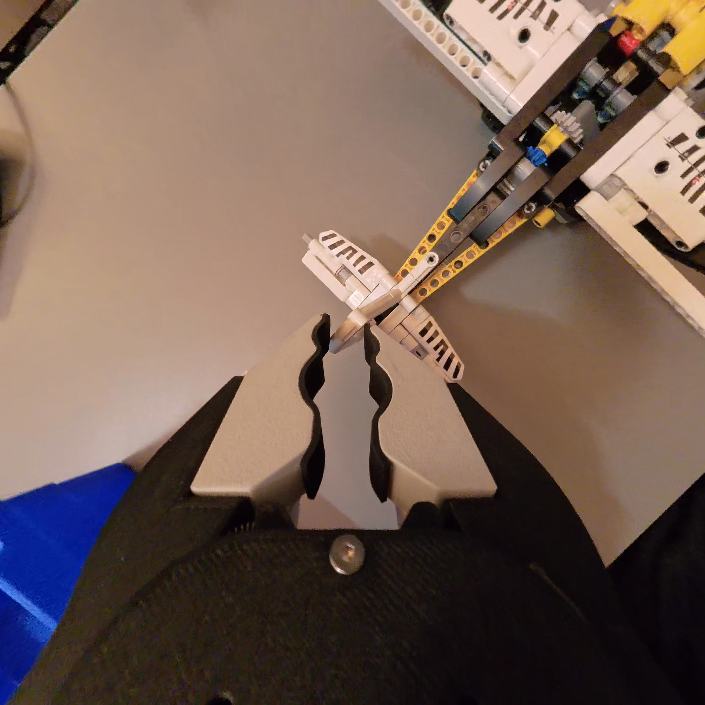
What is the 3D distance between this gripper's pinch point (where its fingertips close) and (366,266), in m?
0.038

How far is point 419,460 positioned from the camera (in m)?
0.070

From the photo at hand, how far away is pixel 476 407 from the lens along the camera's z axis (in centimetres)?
8.6

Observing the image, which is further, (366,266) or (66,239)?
(66,239)

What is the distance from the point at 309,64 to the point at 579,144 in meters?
0.202

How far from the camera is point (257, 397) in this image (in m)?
0.088

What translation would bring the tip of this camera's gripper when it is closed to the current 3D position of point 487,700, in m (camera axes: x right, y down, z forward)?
(0.017, 0.058, -0.116)

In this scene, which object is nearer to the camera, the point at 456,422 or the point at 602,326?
the point at 456,422

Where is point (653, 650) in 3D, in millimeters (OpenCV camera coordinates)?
(245, 242, 241)

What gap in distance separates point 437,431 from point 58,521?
207 millimetres

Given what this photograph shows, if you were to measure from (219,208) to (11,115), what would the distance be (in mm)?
174

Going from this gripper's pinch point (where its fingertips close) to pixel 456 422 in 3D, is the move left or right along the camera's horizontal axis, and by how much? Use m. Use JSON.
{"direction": "right", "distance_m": 0.028}

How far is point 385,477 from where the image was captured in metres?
0.073

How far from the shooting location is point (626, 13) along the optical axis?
117mm

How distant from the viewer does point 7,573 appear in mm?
126

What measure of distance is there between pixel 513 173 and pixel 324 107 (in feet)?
0.525

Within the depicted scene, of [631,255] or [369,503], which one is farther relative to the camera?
[369,503]

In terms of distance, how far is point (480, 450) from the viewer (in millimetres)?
73

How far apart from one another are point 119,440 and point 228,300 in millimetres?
136

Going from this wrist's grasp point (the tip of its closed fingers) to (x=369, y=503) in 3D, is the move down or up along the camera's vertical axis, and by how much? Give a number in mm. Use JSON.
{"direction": "down", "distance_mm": 129}

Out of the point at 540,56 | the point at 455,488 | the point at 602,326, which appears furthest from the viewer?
the point at 602,326

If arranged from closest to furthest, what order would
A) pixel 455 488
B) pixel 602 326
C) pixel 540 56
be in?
pixel 455 488 < pixel 540 56 < pixel 602 326

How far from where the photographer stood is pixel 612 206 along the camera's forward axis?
0.128 metres

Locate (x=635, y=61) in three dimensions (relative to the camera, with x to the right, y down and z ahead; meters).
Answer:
(0.115, -0.118, 0.120)

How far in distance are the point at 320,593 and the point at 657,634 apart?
1.219 feet

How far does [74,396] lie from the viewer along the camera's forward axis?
227 mm

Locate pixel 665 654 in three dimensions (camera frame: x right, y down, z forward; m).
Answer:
(0.250, 0.241, 0.236)
